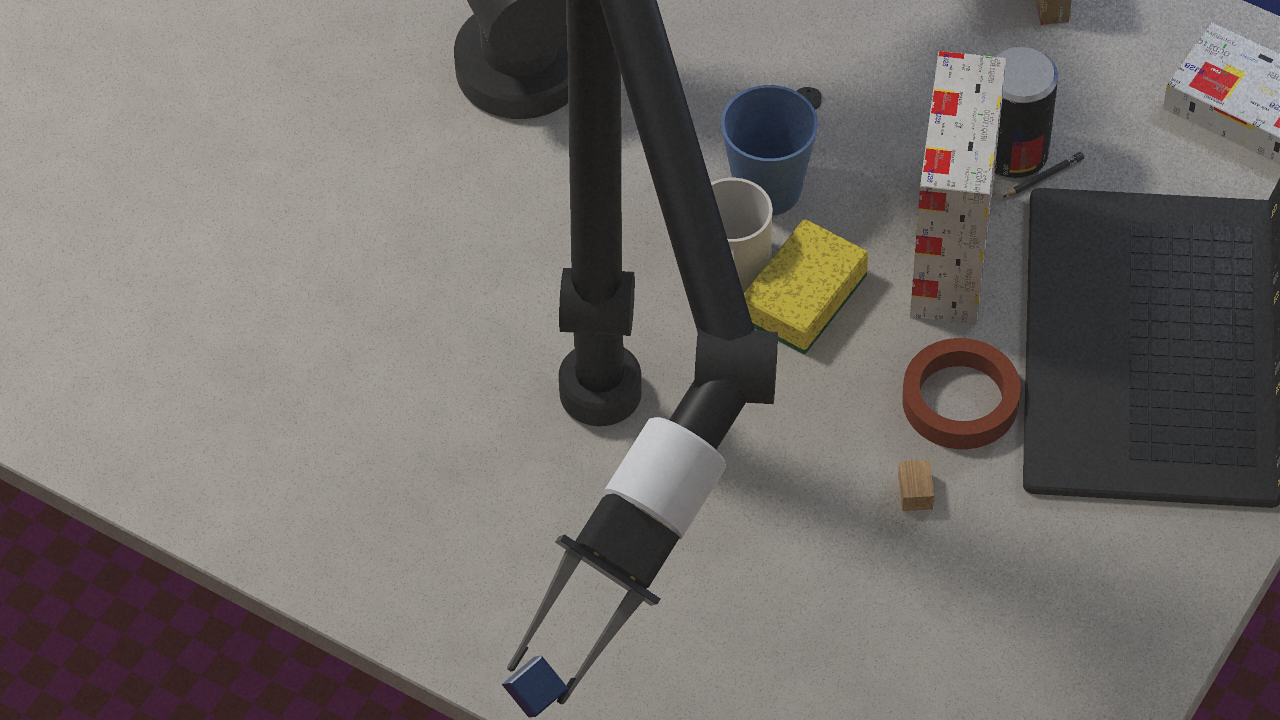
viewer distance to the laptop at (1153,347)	3.43 metres
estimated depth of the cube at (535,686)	2.85 metres
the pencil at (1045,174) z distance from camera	3.55 metres
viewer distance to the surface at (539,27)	3.51 metres
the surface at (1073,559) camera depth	3.32 metres
